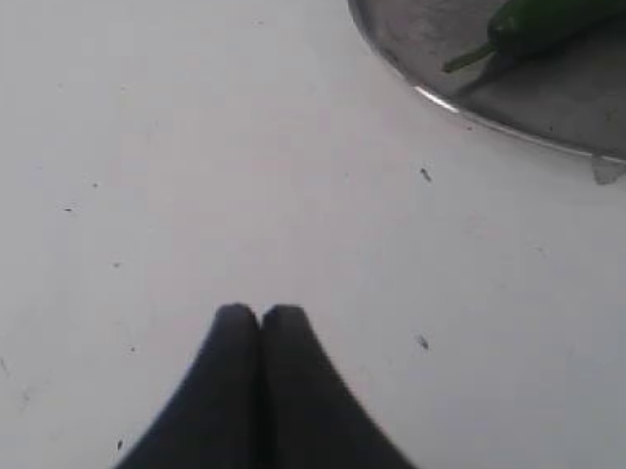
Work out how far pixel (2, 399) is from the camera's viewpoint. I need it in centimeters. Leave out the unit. 25.2
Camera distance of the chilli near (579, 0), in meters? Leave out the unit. 0.347
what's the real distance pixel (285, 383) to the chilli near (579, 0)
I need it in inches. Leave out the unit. 11.9
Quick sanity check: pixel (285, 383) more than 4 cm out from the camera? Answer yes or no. Yes.
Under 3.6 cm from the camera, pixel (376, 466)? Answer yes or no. No.
